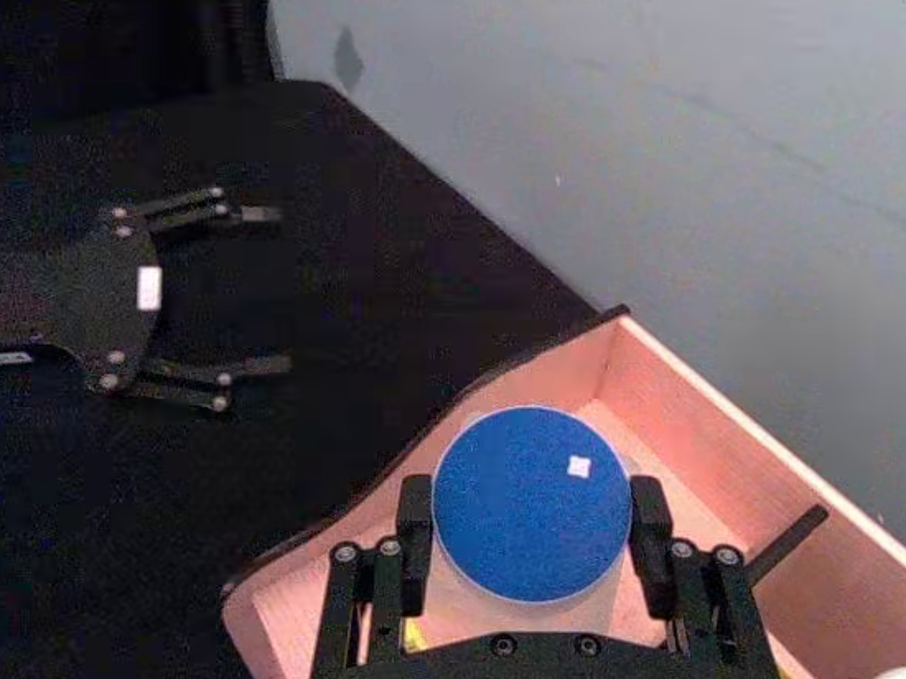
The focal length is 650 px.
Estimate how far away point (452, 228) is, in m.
0.56
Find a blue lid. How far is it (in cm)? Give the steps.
Position in the image: (529, 487)
Opposite edges: (532, 407), (532, 600)
Apparent size = 600 - 407 = 193 px
Physical size ~ 4.5 cm
Depth = focal length * physical size / apparent size = 650 * 4.5 / 193 = 15.2 cm
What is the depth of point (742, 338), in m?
0.39
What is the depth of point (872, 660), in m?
0.23
